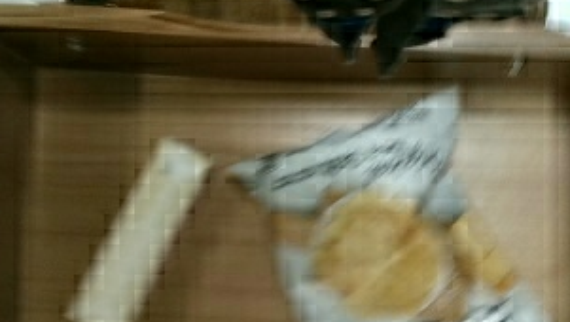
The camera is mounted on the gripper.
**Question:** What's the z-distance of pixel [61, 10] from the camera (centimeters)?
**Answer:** 28.7 cm.

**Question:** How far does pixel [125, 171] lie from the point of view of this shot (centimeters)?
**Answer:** 36.1 cm.

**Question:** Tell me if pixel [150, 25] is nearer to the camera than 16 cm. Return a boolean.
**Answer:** False

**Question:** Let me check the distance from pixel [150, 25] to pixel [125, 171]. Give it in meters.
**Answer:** 0.109 m.

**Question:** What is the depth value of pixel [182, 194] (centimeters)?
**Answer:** 32.5 cm.

